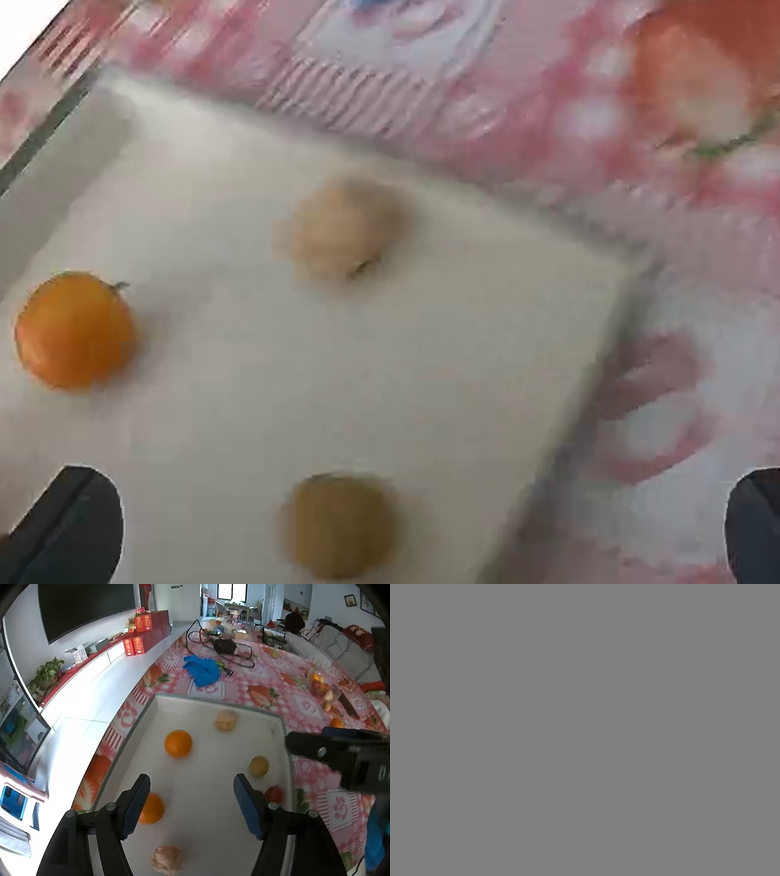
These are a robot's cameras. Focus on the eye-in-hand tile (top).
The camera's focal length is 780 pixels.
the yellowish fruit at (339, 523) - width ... 2.9 cm
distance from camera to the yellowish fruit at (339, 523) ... 16.8 cm
